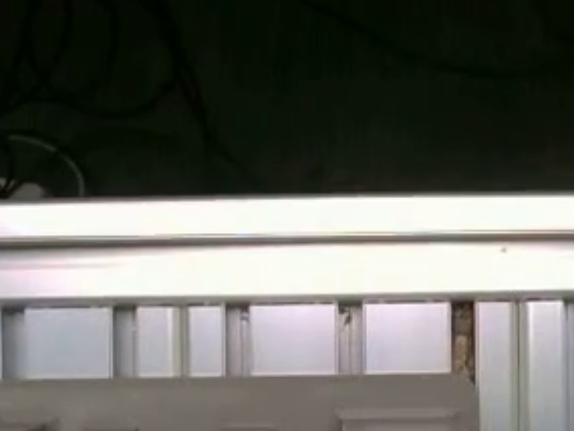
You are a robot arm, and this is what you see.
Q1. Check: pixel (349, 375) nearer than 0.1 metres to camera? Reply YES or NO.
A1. NO.

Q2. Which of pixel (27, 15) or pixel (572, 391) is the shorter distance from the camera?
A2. pixel (572, 391)

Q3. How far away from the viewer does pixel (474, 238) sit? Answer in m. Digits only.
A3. 0.277

